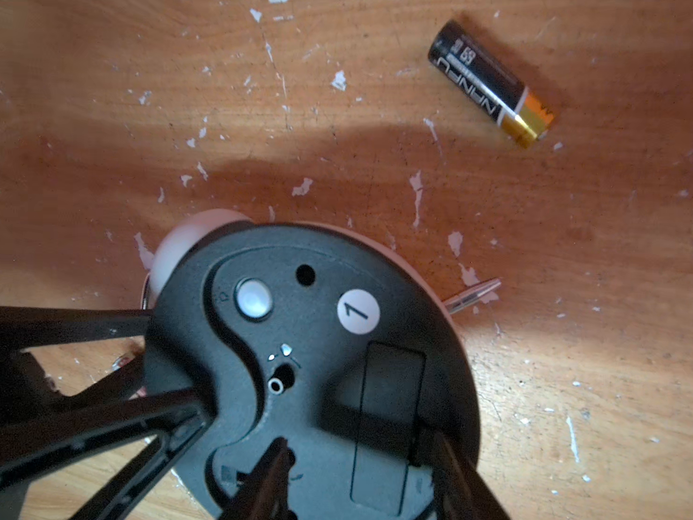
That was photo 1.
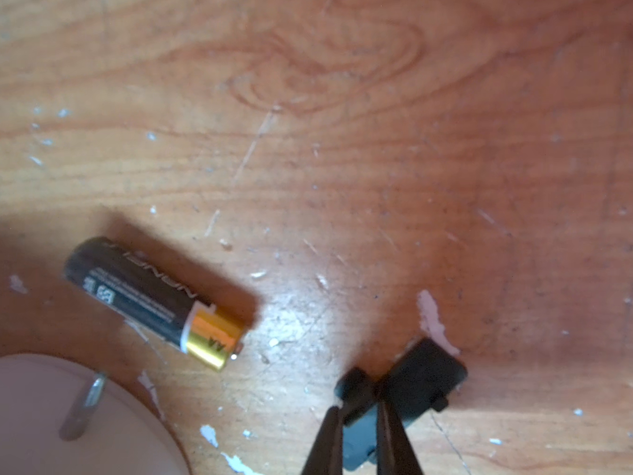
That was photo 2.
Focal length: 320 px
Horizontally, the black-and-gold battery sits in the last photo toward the left.
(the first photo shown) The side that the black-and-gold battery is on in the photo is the right.
